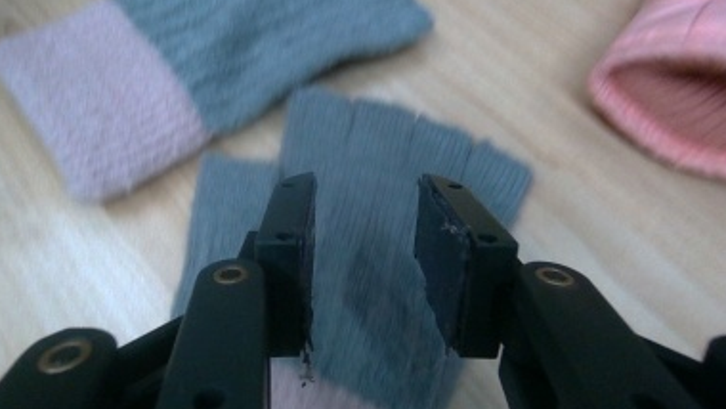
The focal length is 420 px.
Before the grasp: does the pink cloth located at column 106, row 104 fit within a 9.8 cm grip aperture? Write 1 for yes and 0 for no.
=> 1
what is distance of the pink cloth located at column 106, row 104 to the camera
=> 5.9 in
